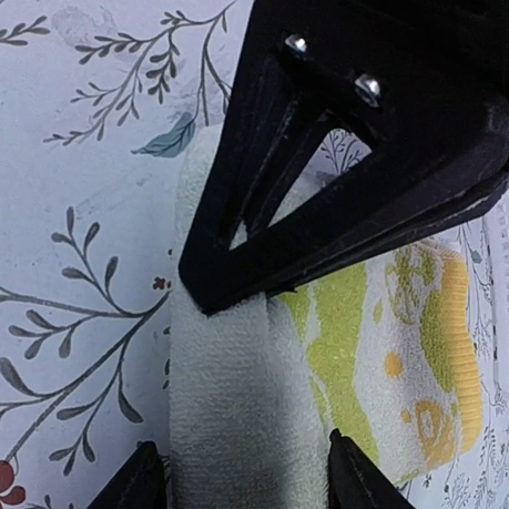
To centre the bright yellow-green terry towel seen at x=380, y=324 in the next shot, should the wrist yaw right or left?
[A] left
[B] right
B
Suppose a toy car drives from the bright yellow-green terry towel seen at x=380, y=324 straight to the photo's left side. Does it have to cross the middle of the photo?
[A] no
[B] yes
B
